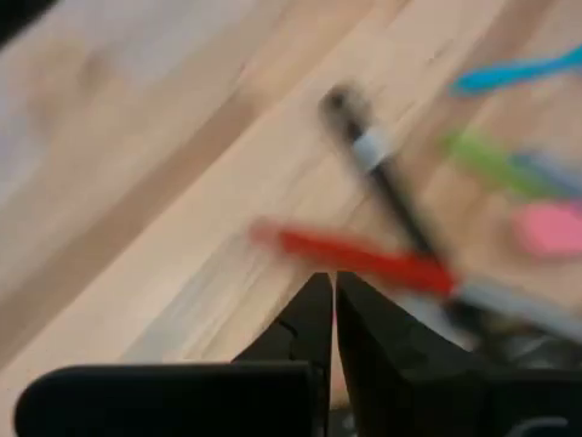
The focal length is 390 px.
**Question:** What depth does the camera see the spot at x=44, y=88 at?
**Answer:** roughly 0.288 m

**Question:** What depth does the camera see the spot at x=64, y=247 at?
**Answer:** roughly 0.248 m

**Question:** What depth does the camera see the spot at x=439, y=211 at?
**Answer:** roughly 0.285 m

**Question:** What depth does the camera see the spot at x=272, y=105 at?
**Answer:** roughly 0.305 m

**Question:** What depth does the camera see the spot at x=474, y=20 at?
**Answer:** roughly 0.367 m

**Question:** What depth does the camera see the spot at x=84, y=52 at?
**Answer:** roughly 0.304 m

